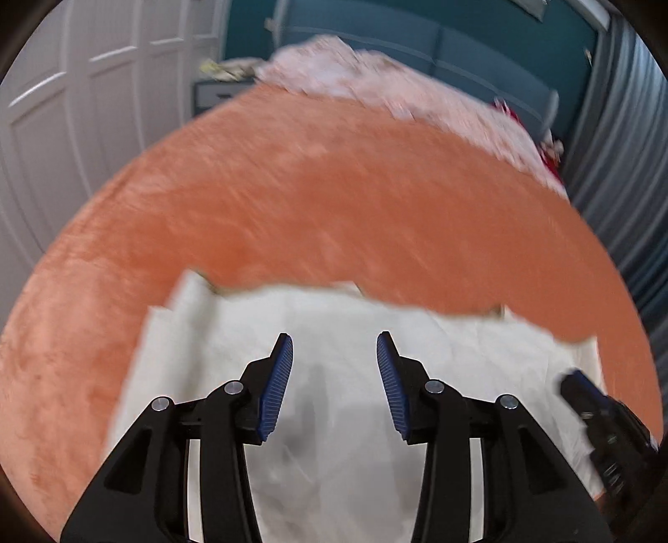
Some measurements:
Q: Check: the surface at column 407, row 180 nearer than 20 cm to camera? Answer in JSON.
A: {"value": false}
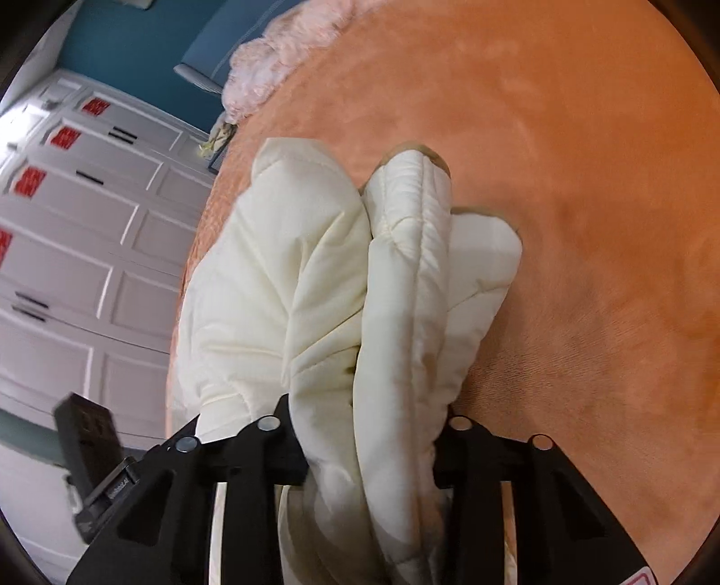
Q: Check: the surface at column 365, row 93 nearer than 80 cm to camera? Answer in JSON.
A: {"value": true}
